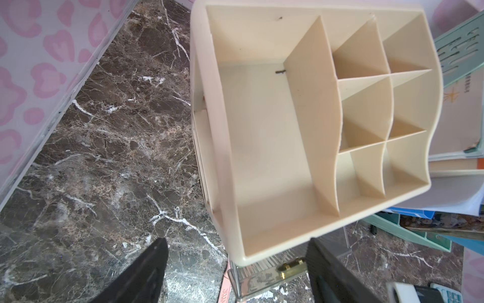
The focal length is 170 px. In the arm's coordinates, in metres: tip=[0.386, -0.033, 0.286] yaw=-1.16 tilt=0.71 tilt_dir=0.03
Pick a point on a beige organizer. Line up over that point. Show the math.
Beige organizer: pixel (311, 139)
Spot straight below the gripper: (230, 239)
Gap right in the picture ≈ 0.077 m
Gap up in the picture ≈ 0.068 m
Picture right, in the arm's axes = (cos(yaw), sin(yaw)) = (cos(-1.16), sin(-1.16)) = (0.399, -0.917)
Picture up, in the arm's axes = (-sin(yaw), cos(yaw)) = (0.917, 0.399)
Move = gap right × picture right + gap up × picture up = 0.077 × (0.399, -0.917) + 0.068 × (0.917, 0.399) = (0.093, -0.043) m
Goal = tip + move = (0.386, -0.033) + (0.093, -0.043) = (0.479, -0.076) m
Length of the move = √(0.093² + (-0.043)²) = 0.102 m
Already lined up (within 0.02 m)? 0.102 ≥ 0.02, so no
